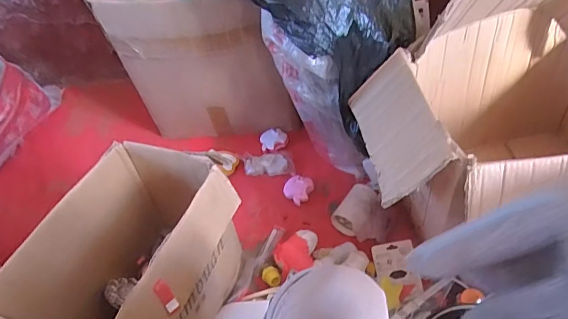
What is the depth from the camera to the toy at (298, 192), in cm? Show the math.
Opposite edges: (307, 177), (290, 199)
True size parallel to the image plane ≈ 7.3 cm
Size in the image = √((307 - 290)² + (199 - 177)²) = 28 px
Focal length ≈ 420 px
Distance from the camera = focal length · true size / size in the image = 420 · 7.3 / 28 = 109.5 cm
